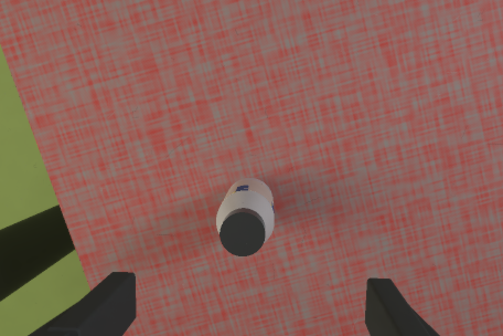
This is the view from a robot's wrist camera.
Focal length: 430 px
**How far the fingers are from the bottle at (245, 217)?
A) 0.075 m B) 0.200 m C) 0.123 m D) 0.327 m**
C

